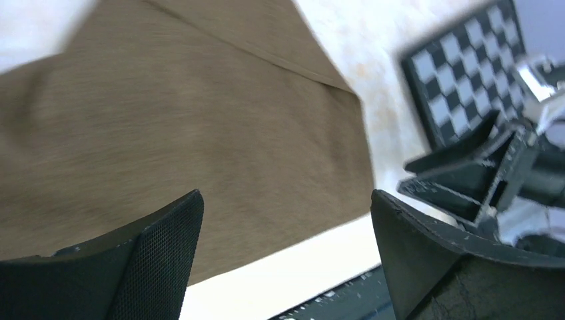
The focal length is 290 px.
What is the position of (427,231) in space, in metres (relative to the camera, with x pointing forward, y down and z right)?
(0.092, 0.023, 0.045)

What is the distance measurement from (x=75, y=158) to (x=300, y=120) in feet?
0.748

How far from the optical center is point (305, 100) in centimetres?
35.1

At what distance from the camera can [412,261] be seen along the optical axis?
9.9 cm

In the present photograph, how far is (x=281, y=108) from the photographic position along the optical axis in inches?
13.24

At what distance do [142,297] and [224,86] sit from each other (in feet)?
0.820

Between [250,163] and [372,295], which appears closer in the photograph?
[250,163]

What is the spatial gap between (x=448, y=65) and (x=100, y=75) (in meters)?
0.462

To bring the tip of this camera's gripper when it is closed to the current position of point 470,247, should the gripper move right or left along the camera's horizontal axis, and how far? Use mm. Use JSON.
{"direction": "right", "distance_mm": 49}

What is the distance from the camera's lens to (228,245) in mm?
312

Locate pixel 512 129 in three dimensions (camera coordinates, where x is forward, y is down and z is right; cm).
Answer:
(24.4, -2.7, 19.3)

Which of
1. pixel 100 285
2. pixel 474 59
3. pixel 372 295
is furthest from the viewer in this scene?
pixel 474 59

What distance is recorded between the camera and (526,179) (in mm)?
270

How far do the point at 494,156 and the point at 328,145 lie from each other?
0.175 m

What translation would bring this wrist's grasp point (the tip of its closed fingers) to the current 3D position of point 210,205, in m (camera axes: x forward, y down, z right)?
(0.152, 0.029, -0.081)

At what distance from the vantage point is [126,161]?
0.265 meters

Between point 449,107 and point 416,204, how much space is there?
0.524 ft

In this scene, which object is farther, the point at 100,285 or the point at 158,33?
the point at 158,33

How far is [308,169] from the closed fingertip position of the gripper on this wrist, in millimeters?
208

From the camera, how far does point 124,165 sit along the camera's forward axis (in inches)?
10.39

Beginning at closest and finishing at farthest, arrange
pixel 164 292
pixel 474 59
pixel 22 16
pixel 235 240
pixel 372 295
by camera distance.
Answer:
pixel 164 292
pixel 22 16
pixel 235 240
pixel 372 295
pixel 474 59

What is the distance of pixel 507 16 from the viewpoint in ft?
1.694

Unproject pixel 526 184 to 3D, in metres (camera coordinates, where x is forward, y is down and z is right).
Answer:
(0.271, 0.023, 0.227)

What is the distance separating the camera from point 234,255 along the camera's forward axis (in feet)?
1.034

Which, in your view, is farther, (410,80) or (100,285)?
(410,80)

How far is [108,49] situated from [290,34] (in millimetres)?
190

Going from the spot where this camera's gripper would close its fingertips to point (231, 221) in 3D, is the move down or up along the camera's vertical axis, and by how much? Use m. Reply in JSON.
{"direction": "down", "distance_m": 0.047}
